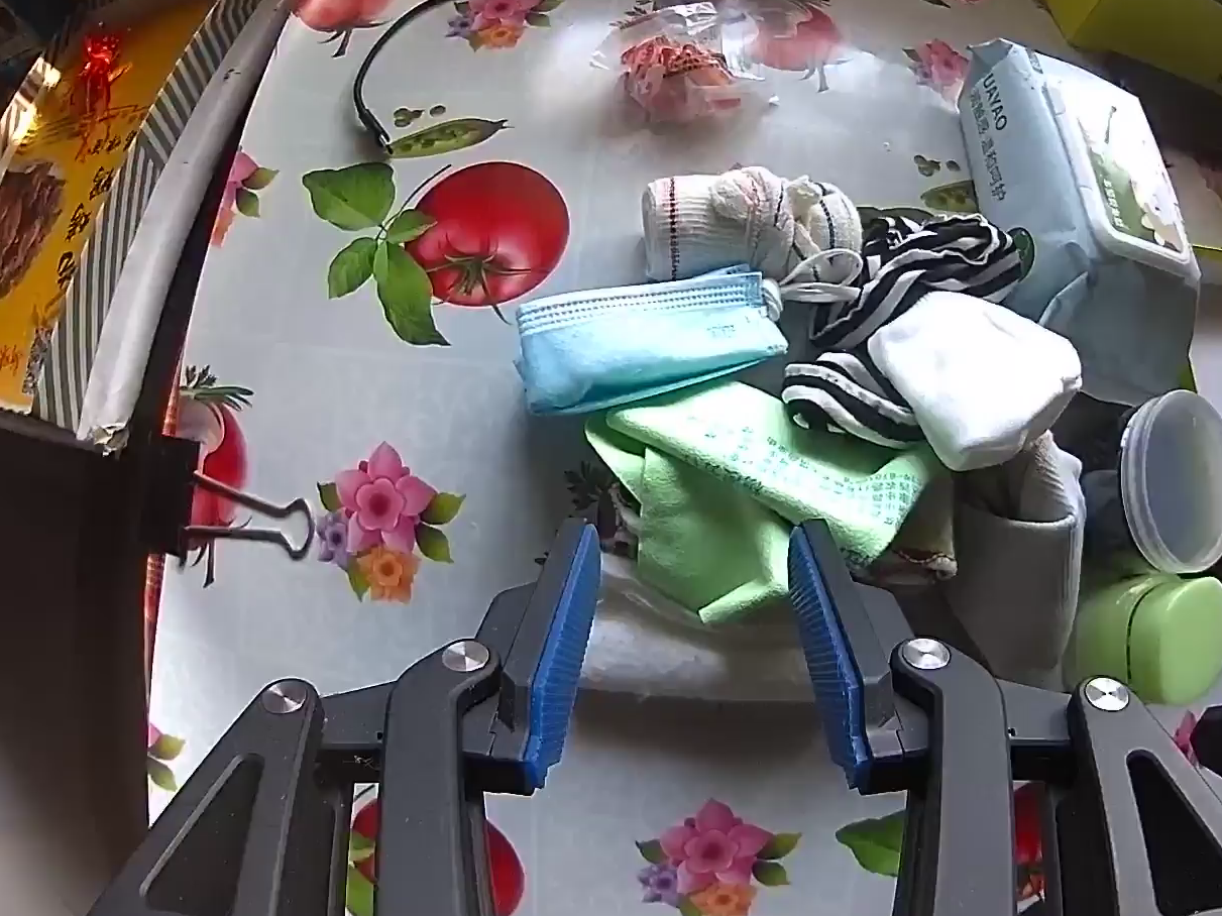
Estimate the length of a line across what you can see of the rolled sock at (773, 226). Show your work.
True size ≈ 7.9 cm
Opposite edges: (643, 226), (862, 226)
Size in the image = 862 - 643 = 219 px
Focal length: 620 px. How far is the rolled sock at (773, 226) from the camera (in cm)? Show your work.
Depth = focal length * true size / size in the image = 620 * 7.9 / 219 = 22.4 cm
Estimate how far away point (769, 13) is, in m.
0.294
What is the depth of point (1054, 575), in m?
0.172
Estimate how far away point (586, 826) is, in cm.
17.8
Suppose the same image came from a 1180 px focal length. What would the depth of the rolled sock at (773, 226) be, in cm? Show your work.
Depth = focal length * true size / size in the image = 1180 * 7.9 / 219 = 42.6 cm
